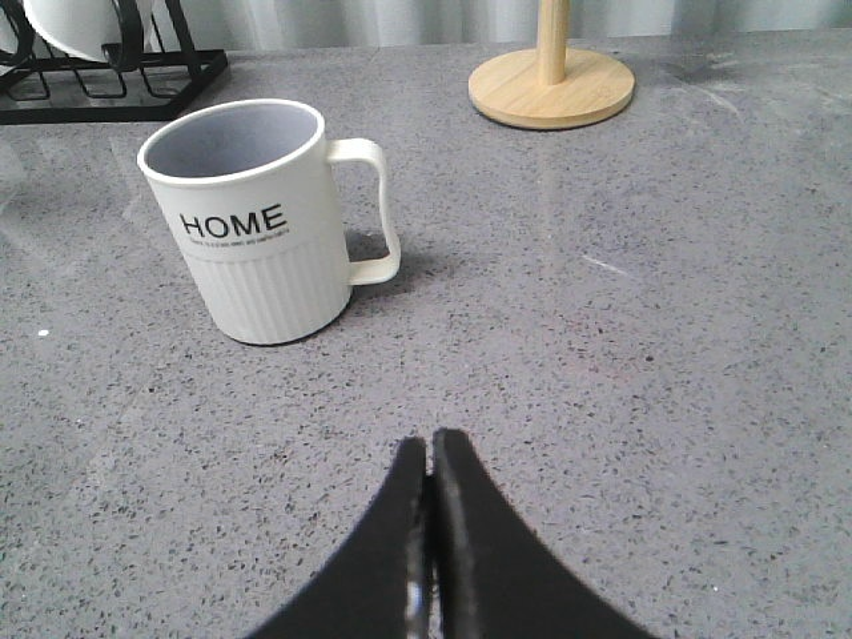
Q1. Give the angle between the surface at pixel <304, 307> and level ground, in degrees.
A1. 88

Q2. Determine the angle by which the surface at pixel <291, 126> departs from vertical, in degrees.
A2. 10

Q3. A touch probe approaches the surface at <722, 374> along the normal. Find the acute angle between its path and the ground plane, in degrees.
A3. 90

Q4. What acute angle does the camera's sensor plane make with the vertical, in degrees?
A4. 41

